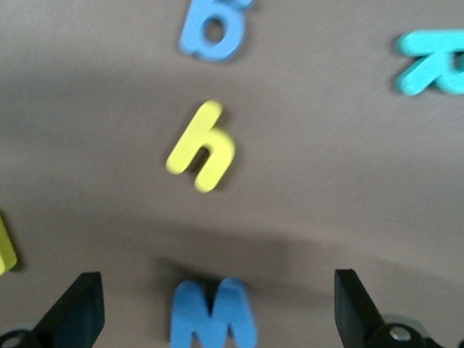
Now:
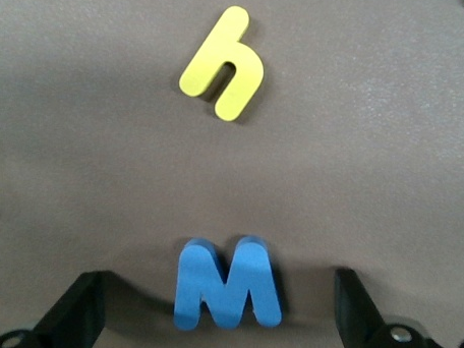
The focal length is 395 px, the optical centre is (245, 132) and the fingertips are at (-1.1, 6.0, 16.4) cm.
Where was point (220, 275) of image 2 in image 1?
[206, 307]
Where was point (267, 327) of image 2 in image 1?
out of view
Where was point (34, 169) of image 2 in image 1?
[55, 230]
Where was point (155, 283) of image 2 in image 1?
[154, 318]
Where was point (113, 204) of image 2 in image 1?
[119, 256]
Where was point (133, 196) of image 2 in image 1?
[135, 250]
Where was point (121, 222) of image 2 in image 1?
[125, 270]
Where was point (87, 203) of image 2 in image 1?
[97, 255]
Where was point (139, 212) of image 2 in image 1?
[140, 261]
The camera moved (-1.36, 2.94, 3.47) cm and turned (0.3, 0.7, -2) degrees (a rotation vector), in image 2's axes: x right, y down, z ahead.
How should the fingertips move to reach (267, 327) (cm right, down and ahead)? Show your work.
In image 1: out of view, so can't triangulate
Depth by eye ≈ 14.8 cm
Right of the camera = (x − centre x) × depth / focal length = (267 − 245) × 14.8 / 395 = 0.8 cm
Down from the camera = (y − centre y) × depth / focal length = (327 − 132) × 14.8 / 395 = 7.3 cm
Offset = (right, down, depth) − fingertips = (0.8, 7.3, 14.8) − (-1.1, 6.0, 16.4) = (1.9, 1.3, -1.6) cm
Would closing now pinch that exact spot? maybe
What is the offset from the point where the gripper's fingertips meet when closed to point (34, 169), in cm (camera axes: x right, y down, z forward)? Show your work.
In image 1: (55, 230)
Lens distortion: small
Corrected for the turn = (55, 230) rotated by (-0.3, -0.7, 2) degrees = (45, 226)
Disparity in y = 226 − 169 = 57 px
Pixels from centre = 226 − 132 = 94 px
Depth = (focal length × move down − pixels from centre × move ahead) / disparity = (395 × 2.94 − 94 × 3.47) / 57 = (1161.3 − 326.18) / 57 = 835.12 / 57 = 14.7 cm
Right of the camera = (x − centre x) × depth / focal length = (34 − 245) × 14.7 / 395 = -7.9 cm
Down from the camera = (y − centre y) × depth / focal length = (169 − 132) × 14.7 / 395 = 1.4 cm
Offset = (right, down, depth) − fingertips = (-7.9, 1.4, 14.7) − (-1.1, 6.0, 16.4) = (-6.8, -4.6, -1.7) cm
Would closing now pinch that exact spot? no
